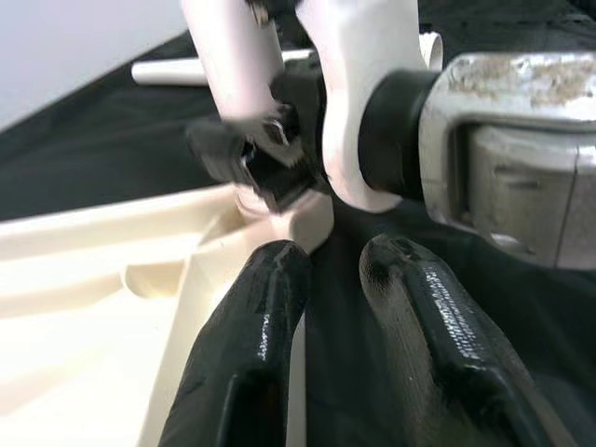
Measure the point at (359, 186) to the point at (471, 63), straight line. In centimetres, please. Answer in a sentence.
Going straight from the point at (359, 186) to the point at (471, 63) covers 4.9 centimetres.
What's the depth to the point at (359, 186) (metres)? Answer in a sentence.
The distance between the lens and the point at (359, 186) is 0.130 metres.
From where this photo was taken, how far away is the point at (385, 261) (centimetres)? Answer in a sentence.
In this image, the depth of the point at (385, 261) is roughly 9.1 centimetres.
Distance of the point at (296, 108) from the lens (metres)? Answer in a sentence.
In camera coordinates, the point at (296, 108) has a depth of 0.140 metres.
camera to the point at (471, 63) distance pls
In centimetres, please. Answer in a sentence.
The distance between the lens and the point at (471, 63) is 10.2 centimetres.
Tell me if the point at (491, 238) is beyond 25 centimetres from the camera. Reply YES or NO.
NO
